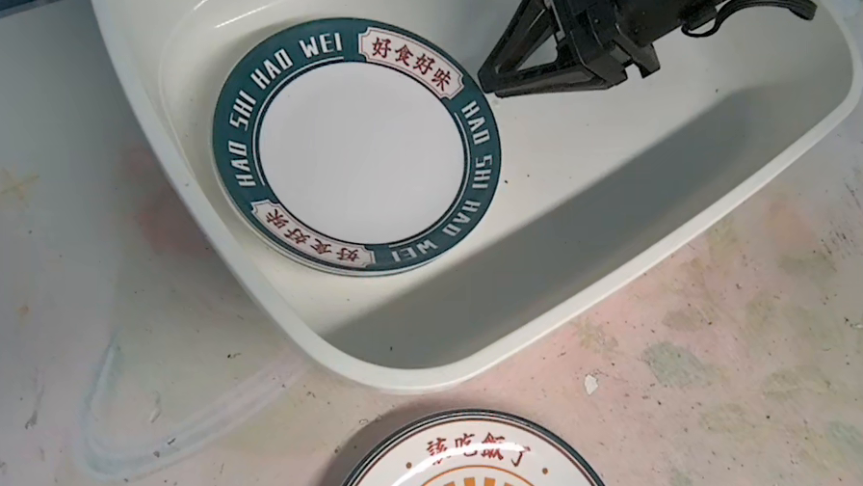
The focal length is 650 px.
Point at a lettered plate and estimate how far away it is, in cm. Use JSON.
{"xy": [358, 158], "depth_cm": 41.9}
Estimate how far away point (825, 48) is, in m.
0.476
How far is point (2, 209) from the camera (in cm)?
37.7
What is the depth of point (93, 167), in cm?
39.8
